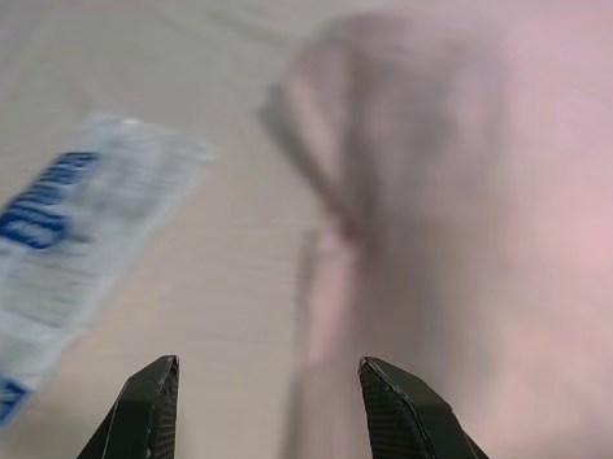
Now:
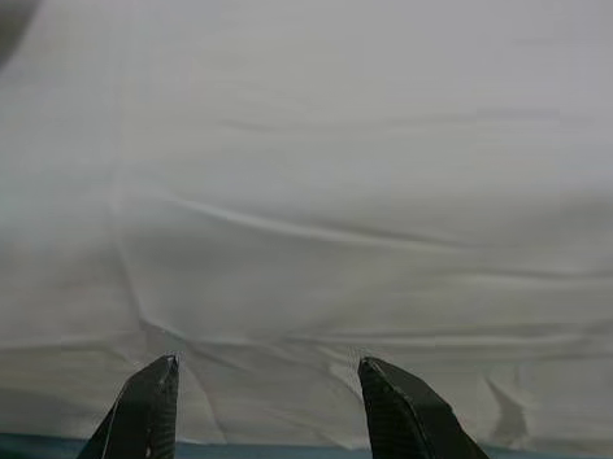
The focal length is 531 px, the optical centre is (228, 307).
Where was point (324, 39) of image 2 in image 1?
out of view
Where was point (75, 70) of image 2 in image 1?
[29, 446]
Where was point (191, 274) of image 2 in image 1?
out of view
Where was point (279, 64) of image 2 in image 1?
out of view
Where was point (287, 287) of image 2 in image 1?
out of view
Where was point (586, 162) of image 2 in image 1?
out of view
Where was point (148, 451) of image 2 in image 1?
on the gripper
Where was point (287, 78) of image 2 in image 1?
out of view
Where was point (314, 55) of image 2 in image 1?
out of view
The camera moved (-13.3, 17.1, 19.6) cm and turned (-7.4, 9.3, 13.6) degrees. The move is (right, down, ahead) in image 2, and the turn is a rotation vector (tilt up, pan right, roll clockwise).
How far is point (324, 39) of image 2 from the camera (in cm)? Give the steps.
Same point in image 1: out of view, so can't triangulate
Estimated depth ≈ 17.2 cm
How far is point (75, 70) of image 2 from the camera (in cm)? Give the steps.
Same point in image 1: (29, 446)
Lens distortion: small
Corrected for the turn = (29, 446) rotated by (7.4, -9.3, -13.6) degrees = (-34, 437)
Parallax in y = 437 - 70 = 367 px
Pixels from centre = 437 - 307 = 130 px
Depth = (focal length × move down - pixels from centre × move ahead) / parallax = (531 × 17.1 - 130 × 19.6) / 367 = (9080.1 - 2548) / 367 = 6532.1 / 367 = 17.8 cm
